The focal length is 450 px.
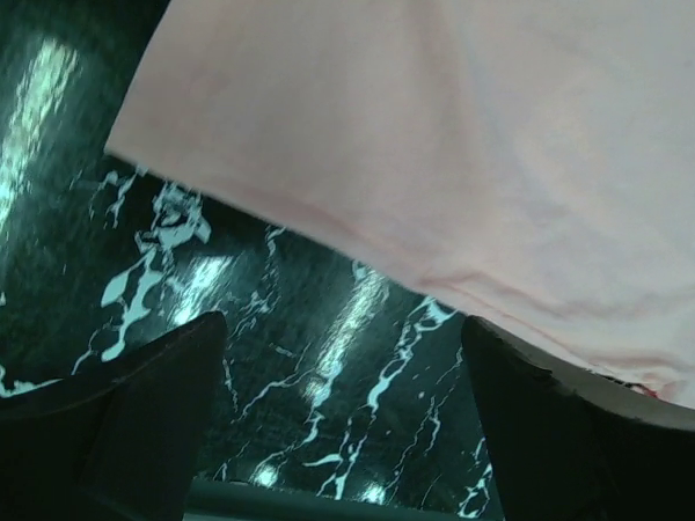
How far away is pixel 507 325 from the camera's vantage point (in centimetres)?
27.5

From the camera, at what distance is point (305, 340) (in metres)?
0.225

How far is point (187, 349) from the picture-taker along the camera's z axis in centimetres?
11.5

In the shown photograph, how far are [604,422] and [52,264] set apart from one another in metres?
0.185

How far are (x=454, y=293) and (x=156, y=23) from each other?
186 millimetres

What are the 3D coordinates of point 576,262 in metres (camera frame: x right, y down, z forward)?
(0.141, 0.001, 0.276)

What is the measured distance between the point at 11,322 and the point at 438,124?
7.74 inches

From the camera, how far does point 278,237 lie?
20.2 centimetres

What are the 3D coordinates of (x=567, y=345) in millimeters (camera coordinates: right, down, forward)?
(148, 57, 301)

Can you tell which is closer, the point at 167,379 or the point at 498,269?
the point at 167,379

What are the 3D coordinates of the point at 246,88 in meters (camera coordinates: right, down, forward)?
(-0.039, -0.067, 0.176)

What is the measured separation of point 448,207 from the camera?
0.228 metres

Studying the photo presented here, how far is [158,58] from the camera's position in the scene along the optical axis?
6.37 inches

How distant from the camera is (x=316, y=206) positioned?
0.664ft

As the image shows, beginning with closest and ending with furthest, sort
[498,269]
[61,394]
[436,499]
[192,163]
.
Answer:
1. [61,394]
2. [192,163]
3. [498,269]
4. [436,499]

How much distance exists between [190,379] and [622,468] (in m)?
0.097

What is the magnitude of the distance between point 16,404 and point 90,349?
125 millimetres

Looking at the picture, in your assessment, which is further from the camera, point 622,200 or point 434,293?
point 622,200

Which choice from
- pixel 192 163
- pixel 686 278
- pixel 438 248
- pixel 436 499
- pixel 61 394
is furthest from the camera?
pixel 686 278

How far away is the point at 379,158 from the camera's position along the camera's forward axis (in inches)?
8.10

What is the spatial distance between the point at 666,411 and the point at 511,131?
0.181m

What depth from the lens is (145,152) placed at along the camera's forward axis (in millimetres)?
170

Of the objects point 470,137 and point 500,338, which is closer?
point 500,338
